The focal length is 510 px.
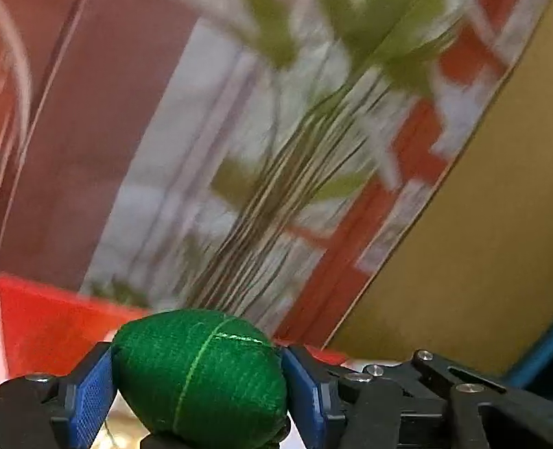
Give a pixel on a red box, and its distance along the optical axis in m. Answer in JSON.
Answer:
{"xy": [43, 319], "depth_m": 0.334}

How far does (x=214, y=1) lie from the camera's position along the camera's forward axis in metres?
0.43

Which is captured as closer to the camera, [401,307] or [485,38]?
[485,38]

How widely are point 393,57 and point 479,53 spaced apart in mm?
126

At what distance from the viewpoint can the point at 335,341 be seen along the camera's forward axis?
783 mm

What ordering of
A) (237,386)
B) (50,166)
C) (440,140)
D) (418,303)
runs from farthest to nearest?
1. (418,303)
2. (440,140)
3. (50,166)
4. (237,386)

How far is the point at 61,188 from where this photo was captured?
0.49 m

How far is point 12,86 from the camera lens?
412 mm

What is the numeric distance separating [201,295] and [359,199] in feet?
0.77

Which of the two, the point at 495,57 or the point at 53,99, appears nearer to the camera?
the point at 53,99

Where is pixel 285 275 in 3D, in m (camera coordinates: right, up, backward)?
(0.012, -0.066, -0.661)

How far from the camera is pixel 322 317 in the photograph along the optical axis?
733 mm

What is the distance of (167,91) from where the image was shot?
0.47m

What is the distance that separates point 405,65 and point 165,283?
0.38 metres

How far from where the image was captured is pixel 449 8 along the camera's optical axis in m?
0.52

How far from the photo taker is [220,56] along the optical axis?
47.0 centimetres

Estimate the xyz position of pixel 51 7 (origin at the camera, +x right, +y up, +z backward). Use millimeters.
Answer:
(-190, 191, -385)

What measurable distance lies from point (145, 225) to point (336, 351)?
389 millimetres

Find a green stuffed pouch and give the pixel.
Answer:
(208, 381)
